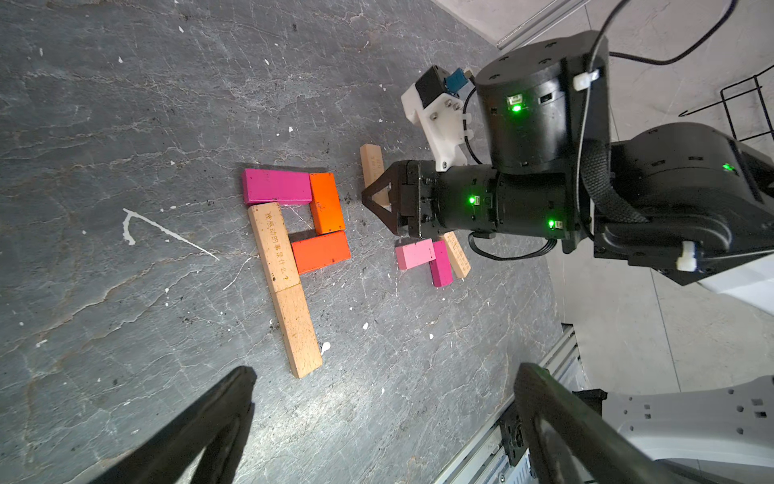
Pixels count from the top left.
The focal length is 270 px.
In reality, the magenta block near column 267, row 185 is 2.8 cm wide.
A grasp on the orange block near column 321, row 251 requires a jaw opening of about 2.9 cm.
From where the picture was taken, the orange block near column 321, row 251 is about 27.1 cm away.
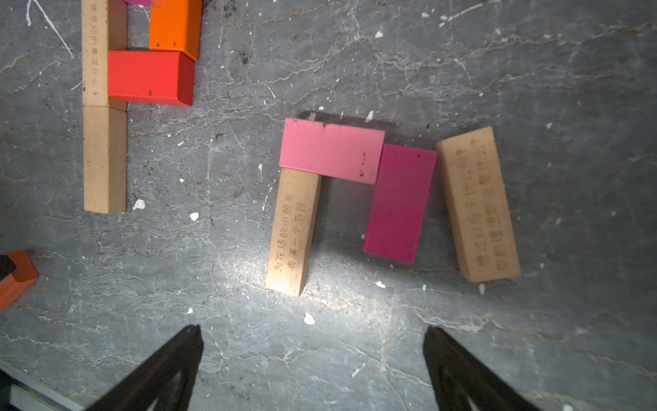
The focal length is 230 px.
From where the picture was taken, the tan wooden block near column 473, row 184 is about 12.3 cm away.
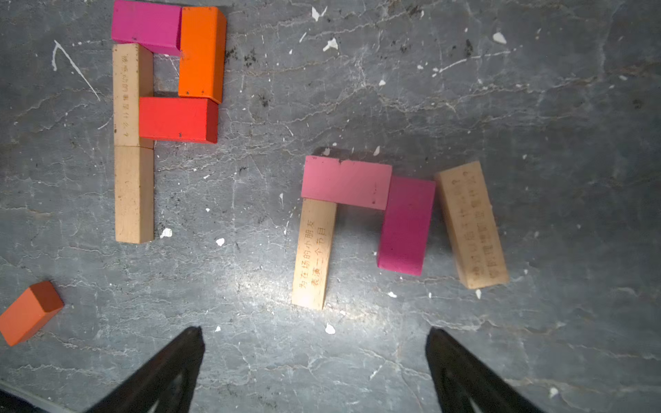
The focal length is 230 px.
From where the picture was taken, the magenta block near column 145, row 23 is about 17.7 cm away.
